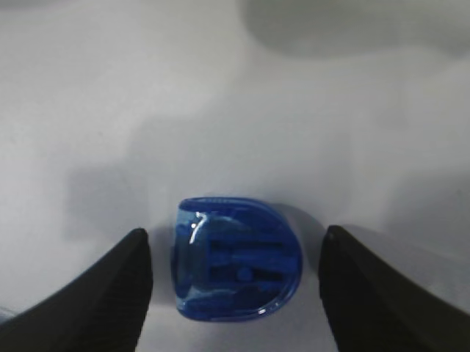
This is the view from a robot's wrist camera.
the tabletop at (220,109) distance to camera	0.127 m.
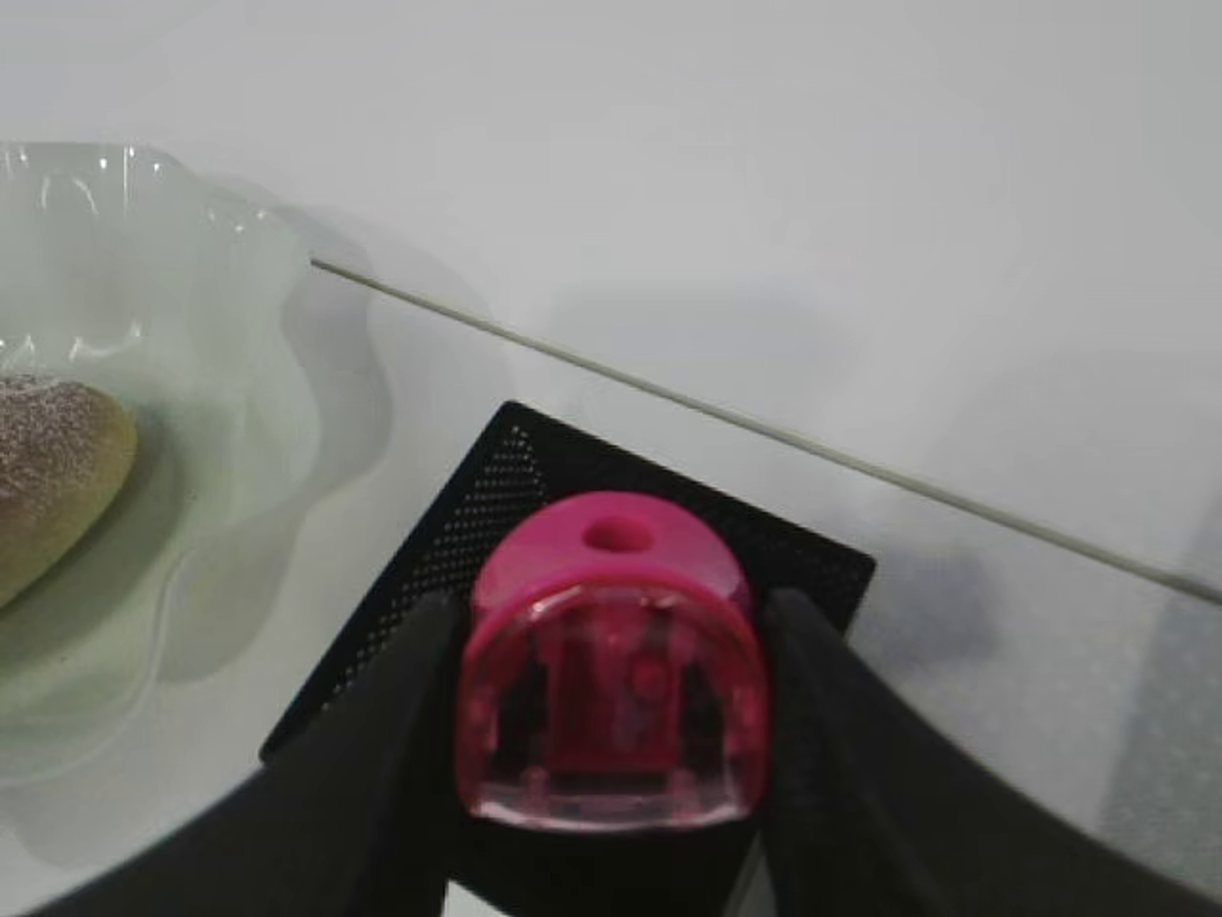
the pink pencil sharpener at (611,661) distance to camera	0.097 m.
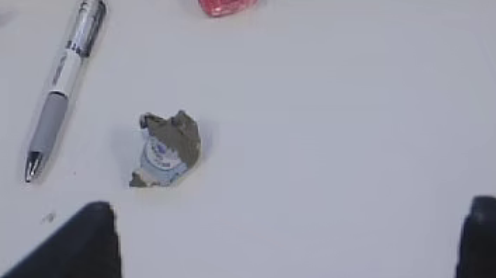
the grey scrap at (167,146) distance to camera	0.364 m.
